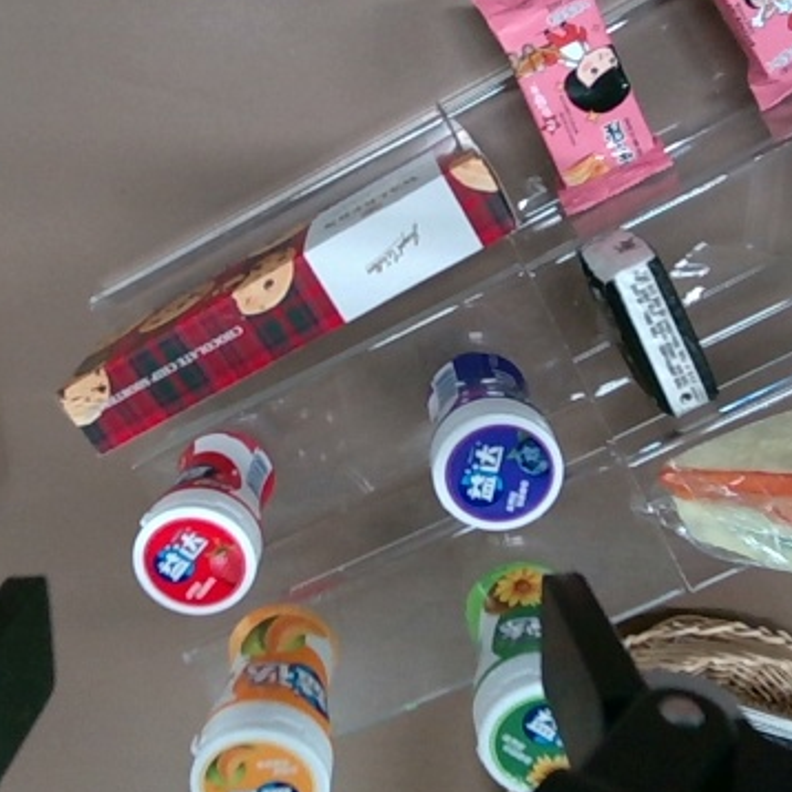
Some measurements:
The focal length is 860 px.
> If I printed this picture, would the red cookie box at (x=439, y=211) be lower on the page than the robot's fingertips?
No
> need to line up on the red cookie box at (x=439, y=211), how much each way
Right by 1.8 inches, up by 2.3 inches
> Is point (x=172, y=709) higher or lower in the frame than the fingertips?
Lower
